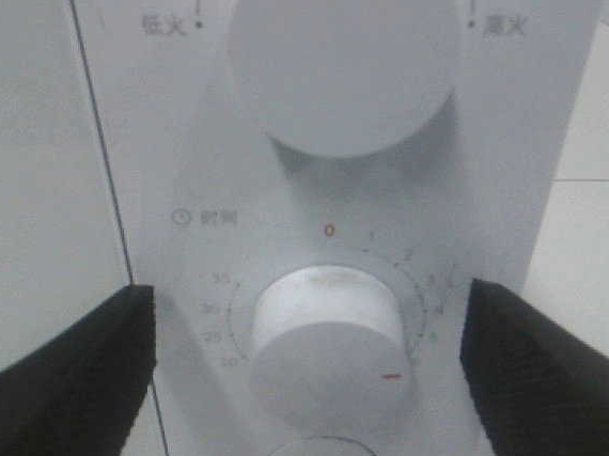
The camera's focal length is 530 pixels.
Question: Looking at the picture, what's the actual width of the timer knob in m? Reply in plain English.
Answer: My estimate is 0.034 m.

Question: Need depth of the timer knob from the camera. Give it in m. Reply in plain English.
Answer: Roughly 0.114 m.

